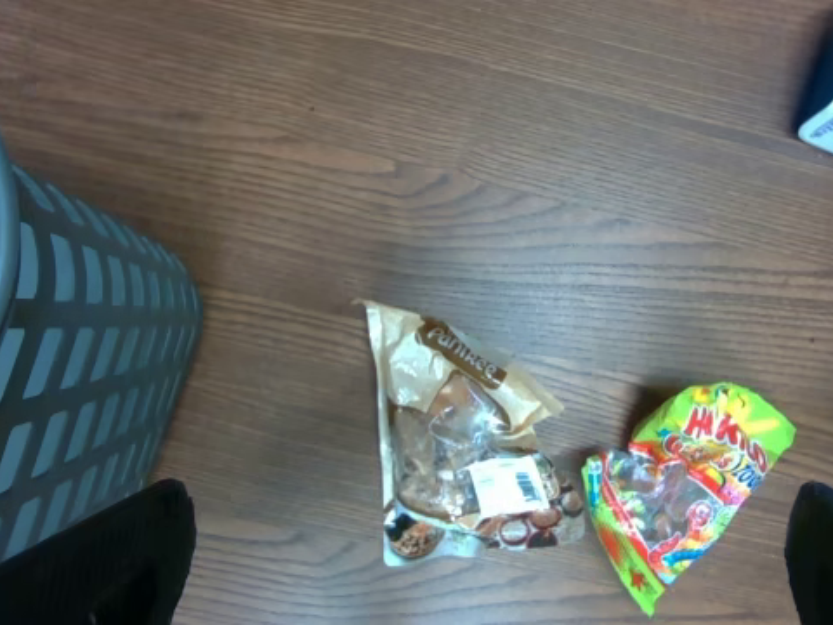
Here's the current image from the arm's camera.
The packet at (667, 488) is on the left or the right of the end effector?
right
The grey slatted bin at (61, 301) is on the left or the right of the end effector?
left
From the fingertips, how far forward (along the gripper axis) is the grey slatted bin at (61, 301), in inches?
4.7 in
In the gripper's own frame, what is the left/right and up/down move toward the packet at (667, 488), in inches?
right by 5.1 in, down by 8.5 in
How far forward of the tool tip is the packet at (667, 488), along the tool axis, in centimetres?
23.5 cm
